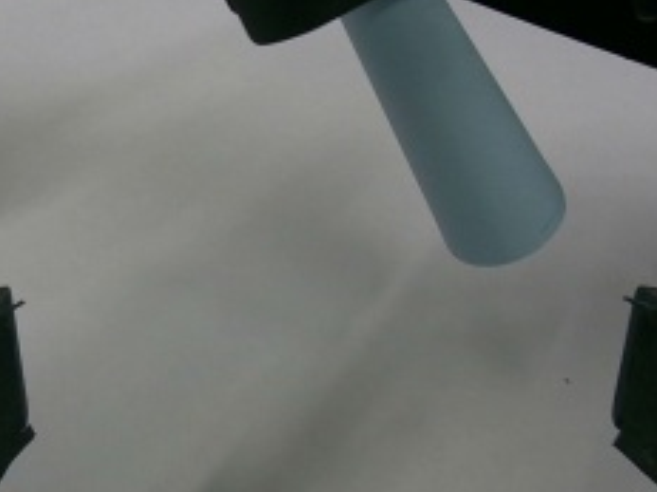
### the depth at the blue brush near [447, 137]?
around 13.4 cm

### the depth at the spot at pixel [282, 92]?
around 30.0 cm

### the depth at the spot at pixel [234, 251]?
around 21.7 cm

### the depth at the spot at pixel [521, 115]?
around 33.0 cm

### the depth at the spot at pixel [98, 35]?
around 30.6 cm

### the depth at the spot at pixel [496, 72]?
around 36.0 cm

